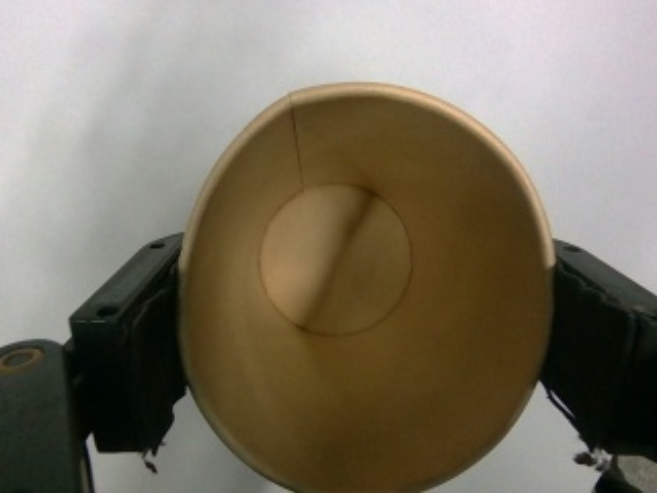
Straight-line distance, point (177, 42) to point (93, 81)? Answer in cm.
approx. 3.3 cm

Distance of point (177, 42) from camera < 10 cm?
no

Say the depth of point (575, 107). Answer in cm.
approx. 16.2 cm

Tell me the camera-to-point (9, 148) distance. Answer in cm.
approx. 15.4 cm

